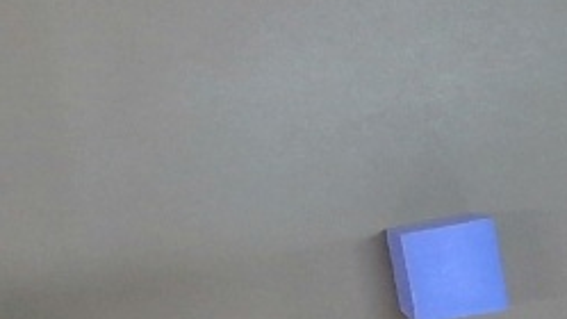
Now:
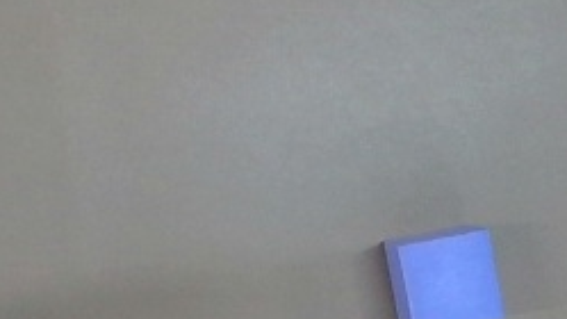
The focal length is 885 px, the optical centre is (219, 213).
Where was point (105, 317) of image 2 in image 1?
[103, 306]
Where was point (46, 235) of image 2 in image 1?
[43, 223]
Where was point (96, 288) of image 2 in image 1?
[94, 276]
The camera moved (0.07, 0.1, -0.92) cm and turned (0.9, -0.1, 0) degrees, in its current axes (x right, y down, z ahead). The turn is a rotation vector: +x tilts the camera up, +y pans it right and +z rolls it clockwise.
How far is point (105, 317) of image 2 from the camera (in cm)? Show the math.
In image 1: (103, 306)
Lens distortion: small
With the camera's turn undone = (103, 306) rotated by (-0.9, 0.1, 0) degrees = (104, 320)
Shift in y = 320 - 317 = 3 px, too small to triangulate
Estimated depth ≈ 63.1 cm
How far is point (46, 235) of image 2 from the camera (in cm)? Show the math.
In image 1: (43, 223)
Lens distortion: small
With the camera's turn undone = (43, 223) rotated by (-0.9, 0.1, 0) degrees = (45, 237)
Shift in y = 237 - 235 = 2 px, too small to triangulate
Estimated depth ≈ 62.9 cm
